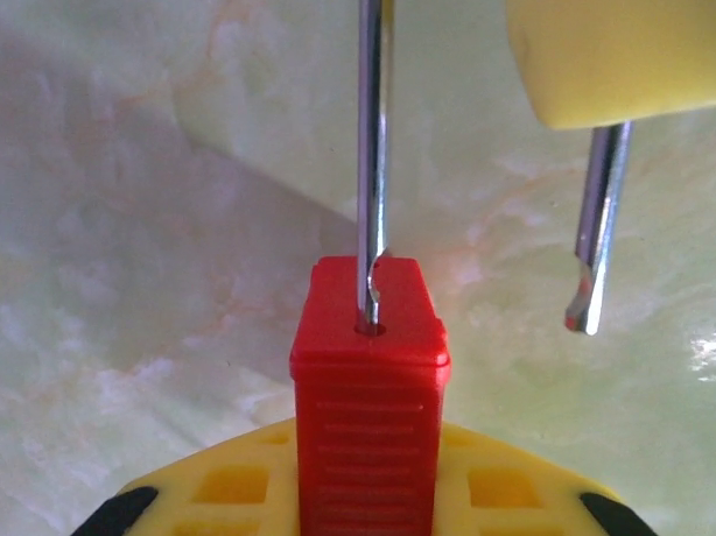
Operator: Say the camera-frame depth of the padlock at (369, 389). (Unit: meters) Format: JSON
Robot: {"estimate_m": 0.058}
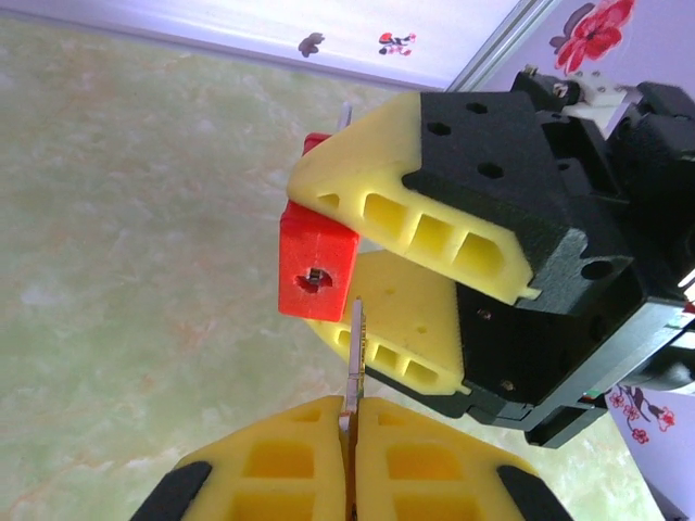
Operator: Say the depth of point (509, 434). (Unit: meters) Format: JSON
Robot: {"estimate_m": 0.478}
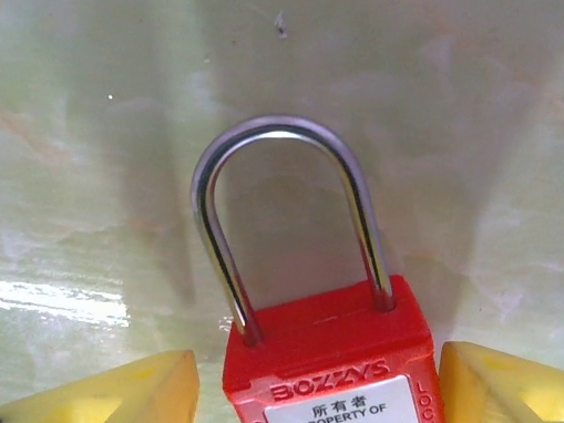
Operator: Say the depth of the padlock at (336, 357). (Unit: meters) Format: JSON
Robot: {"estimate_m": 0.078}
